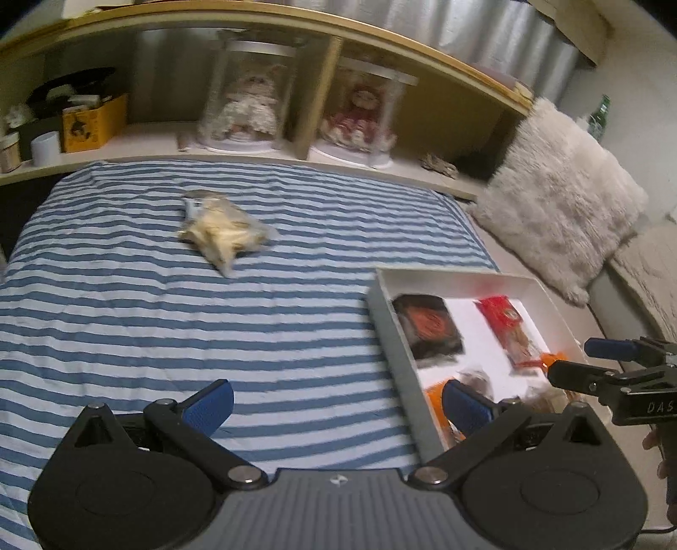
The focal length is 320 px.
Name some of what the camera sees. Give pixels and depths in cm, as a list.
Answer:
- striped cloth [127, 339]: 24.4 cm

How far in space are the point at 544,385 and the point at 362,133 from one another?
552mm

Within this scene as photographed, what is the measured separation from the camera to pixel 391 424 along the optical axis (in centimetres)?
28.7

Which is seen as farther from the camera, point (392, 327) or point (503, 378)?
point (503, 378)

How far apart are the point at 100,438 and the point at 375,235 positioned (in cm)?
44.3

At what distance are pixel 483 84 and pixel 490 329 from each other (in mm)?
492

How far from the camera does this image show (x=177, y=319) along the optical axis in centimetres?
27.8

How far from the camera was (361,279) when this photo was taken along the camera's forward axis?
0.403m

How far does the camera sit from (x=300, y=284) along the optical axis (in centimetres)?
36.3

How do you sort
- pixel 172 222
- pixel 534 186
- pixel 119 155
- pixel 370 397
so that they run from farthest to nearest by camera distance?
1. pixel 534 186
2. pixel 119 155
3. pixel 172 222
4. pixel 370 397

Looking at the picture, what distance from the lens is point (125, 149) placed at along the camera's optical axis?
0.446 metres

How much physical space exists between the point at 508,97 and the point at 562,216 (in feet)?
0.927

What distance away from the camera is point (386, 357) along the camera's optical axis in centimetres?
34.0

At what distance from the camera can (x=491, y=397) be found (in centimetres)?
31.2

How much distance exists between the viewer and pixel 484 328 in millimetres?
415

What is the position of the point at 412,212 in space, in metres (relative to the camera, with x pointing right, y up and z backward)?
(0.136, 0.174, -0.542)

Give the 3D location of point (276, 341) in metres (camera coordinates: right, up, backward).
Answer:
(-0.059, -0.031, -0.306)

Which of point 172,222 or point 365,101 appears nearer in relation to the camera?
point 172,222
